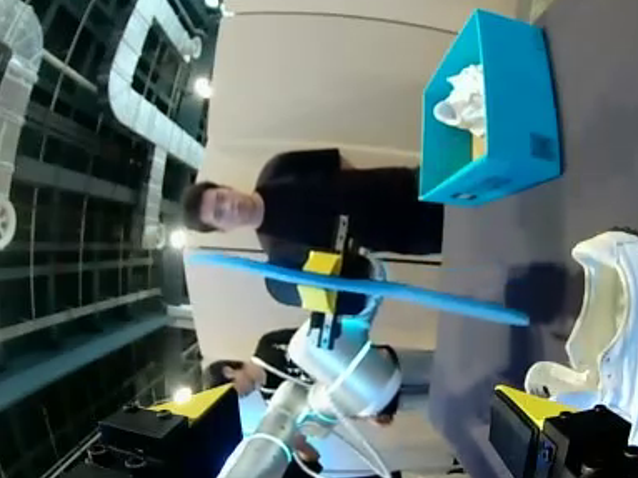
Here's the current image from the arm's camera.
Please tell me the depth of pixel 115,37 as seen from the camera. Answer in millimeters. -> 3678
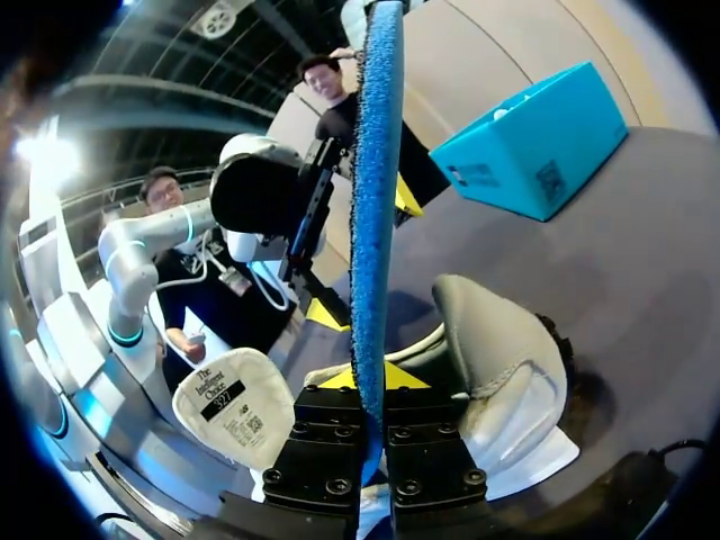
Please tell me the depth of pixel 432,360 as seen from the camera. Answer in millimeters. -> 120
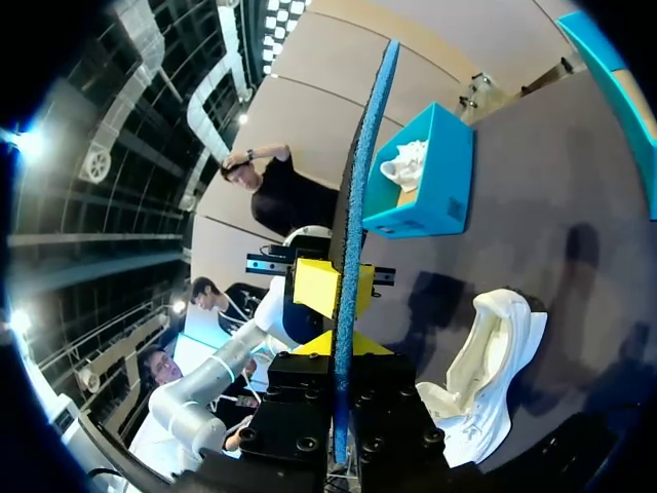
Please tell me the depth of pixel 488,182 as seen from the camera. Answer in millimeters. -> 373
